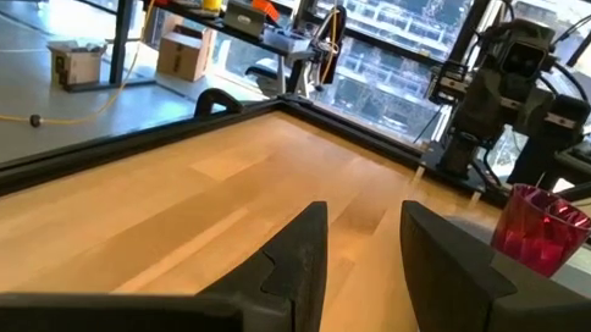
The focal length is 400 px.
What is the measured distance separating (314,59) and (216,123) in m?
1.847

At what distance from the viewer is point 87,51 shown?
290.2cm

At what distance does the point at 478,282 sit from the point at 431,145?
0.779 meters

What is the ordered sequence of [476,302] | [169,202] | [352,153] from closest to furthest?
[476,302], [169,202], [352,153]

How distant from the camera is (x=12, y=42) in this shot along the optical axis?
3.388m

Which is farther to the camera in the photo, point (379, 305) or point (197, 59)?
point (197, 59)

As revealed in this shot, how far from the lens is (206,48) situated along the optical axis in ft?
11.208

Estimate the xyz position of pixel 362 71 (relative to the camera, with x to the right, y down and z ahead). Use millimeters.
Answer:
(547, -776, 3179)

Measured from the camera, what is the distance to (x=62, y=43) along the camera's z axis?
282.5 cm

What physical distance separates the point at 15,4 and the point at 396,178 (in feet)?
15.016

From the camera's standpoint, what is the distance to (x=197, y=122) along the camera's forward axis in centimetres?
58.7

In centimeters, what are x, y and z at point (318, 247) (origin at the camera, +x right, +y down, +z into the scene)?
(0.5, 1.7, 8.3)

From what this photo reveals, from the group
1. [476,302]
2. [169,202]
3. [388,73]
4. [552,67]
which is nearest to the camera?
[476,302]

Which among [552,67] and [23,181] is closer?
[23,181]

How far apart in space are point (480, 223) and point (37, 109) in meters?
2.694

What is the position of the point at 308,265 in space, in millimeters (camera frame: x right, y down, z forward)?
(2, 18, 73)

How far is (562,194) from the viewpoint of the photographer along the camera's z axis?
613mm

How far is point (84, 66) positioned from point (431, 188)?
296.8 centimetres

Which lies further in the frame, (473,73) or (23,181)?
(473,73)

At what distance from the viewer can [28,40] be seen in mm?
3520

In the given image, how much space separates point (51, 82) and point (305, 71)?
6.111ft

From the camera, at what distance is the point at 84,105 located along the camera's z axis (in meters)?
2.728

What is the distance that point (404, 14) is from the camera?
9.631 feet
